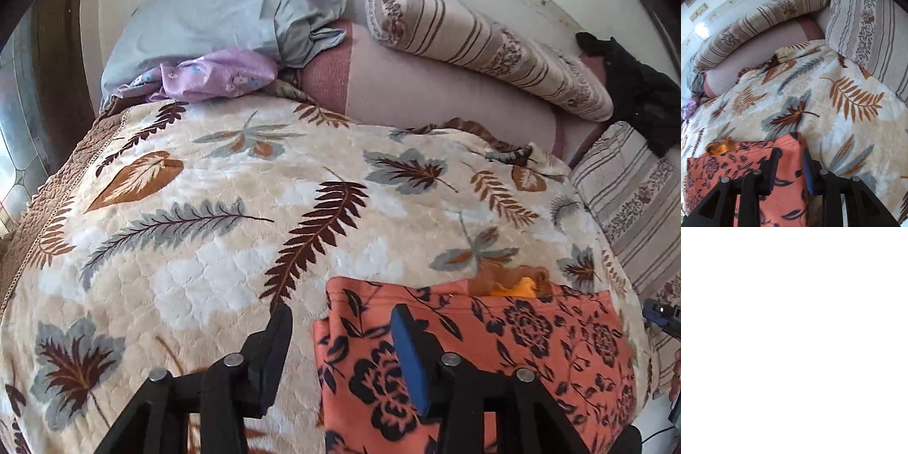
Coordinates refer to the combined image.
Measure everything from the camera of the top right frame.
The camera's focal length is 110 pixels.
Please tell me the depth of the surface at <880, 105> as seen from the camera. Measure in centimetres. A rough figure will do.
20 cm
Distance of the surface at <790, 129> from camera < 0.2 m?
no
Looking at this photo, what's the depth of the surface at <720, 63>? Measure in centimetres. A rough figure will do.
45 cm
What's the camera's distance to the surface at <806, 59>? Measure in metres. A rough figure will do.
0.41 m
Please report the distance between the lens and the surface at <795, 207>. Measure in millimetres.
115 mm
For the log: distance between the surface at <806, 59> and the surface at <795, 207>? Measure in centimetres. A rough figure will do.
48 cm
